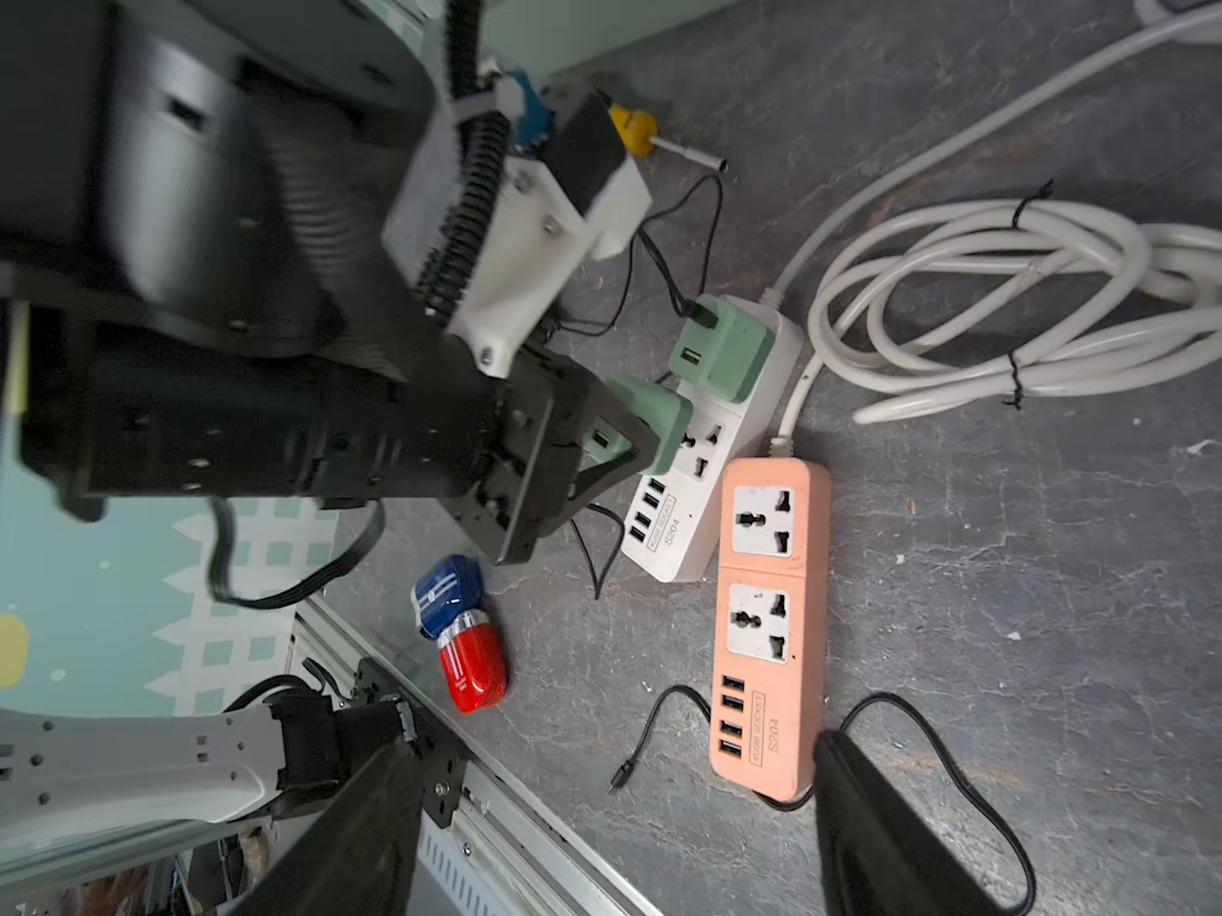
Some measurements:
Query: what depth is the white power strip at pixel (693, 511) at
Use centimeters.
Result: ~31.9 centimeters
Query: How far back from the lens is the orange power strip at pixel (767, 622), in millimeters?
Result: ~283 millimeters
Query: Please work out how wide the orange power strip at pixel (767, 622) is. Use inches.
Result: ~2.1 inches
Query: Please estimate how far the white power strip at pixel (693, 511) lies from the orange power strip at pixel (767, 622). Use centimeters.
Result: ~7.1 centimeters
